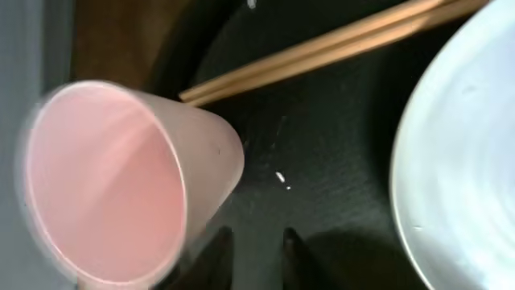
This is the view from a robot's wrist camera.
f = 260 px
1. For alignment with the pink cup at (90, 173), is a rightward move of the end effector required?
No
2. Going 5 cm along the direction the fingers point: short of the pink cup at (90, 173) still?
No
3. Looking through the gripper camera, what's the vertical distance between the gripper's aim line and the pink cup at (90, 173)? Reply in plain English.
Seen from the wrist camera, the pink cup at (90, 173) sits off the gripper axis vertically, at 1.2 cm up.
